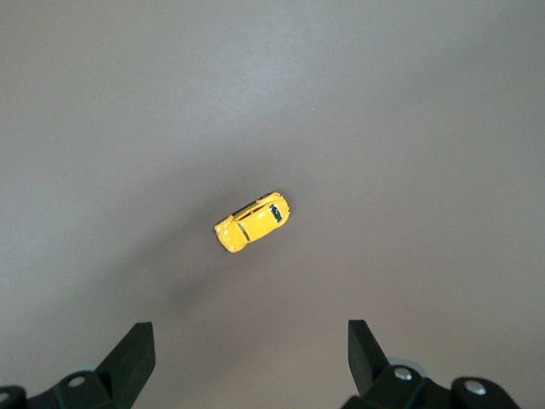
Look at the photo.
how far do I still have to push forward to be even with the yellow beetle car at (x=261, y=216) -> 287 mm
